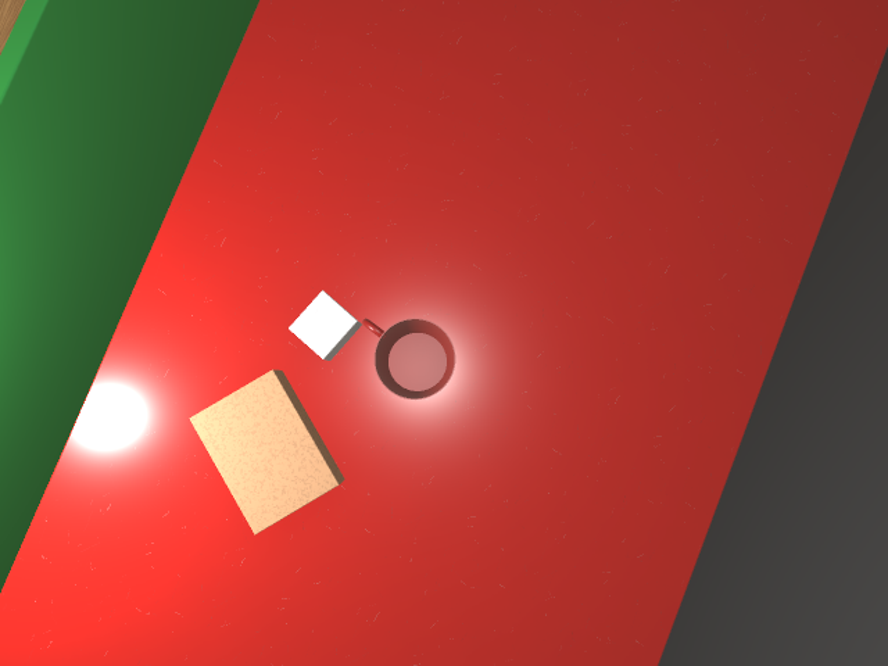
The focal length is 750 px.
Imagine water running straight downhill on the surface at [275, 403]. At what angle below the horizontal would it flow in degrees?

approximately 0 degrees

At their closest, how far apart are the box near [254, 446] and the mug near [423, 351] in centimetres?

approximately 12 cm

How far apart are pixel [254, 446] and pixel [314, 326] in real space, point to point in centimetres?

approximately 17 cm

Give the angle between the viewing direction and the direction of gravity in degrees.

approximately 4 degrees

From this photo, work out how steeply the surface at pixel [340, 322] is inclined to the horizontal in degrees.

approximately 0 degrees

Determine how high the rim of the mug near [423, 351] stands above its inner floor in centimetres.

approximately 11 cm

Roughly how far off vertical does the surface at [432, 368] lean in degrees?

approximately 90 degrees

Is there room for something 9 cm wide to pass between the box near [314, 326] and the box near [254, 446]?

no

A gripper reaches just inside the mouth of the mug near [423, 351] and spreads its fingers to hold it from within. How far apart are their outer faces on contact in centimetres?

approximately 10 cm

